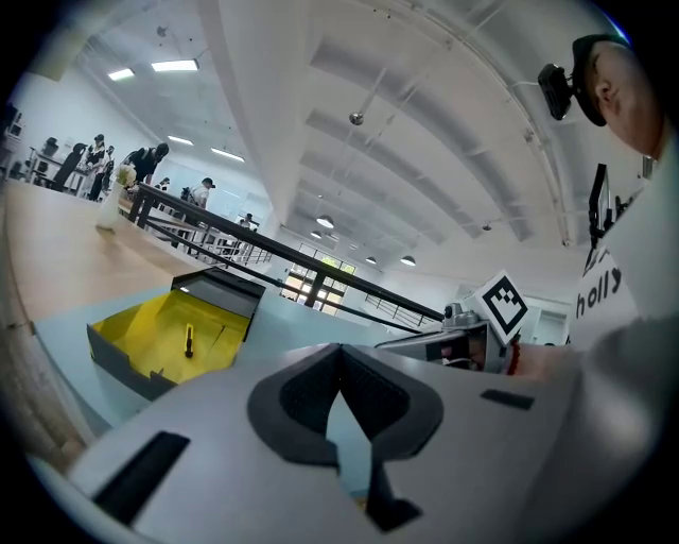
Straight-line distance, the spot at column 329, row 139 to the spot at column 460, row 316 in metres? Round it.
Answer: 3.68 m.
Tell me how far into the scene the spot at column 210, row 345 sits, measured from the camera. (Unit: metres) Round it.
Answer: 0.23 m.
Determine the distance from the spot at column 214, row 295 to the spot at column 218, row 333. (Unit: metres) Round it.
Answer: 0.09 m.
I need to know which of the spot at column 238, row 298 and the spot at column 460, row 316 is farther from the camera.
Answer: The spot at column 238, row 298.
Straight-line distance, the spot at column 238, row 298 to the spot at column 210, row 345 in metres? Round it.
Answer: 0.16 m.
